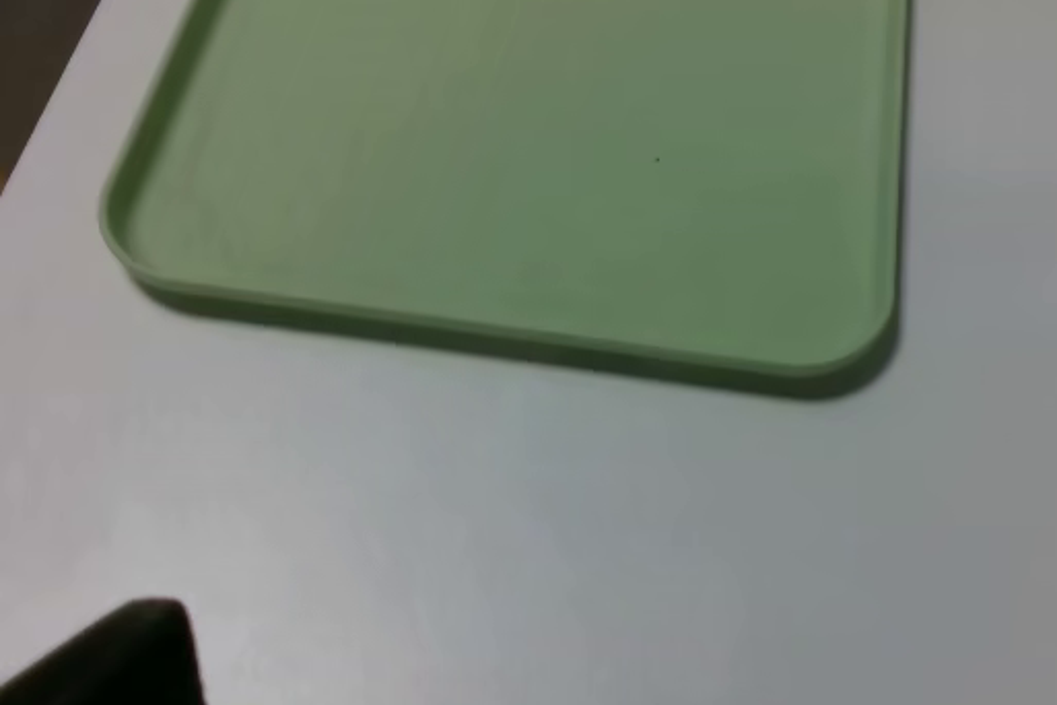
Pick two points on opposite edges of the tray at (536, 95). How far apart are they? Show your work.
Physical size ≈ 27.0 cm
Edge pixels: (150, 97), (903, 133)
Size in the image = √((903 − 150)² + (133 − 97)²) = 754 px
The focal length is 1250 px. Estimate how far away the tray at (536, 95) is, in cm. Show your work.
Distance = focal length × physical size / size in the image = 1250 × 27.0 / 754 = 44.8 cm
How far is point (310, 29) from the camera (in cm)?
47.4
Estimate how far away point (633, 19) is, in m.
0.49
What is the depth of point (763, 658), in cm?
35.7
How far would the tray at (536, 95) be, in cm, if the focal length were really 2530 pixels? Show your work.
Distance = focal length × physical size / size in the image = 2530 × 27.0 / 754 = 90.6 cm
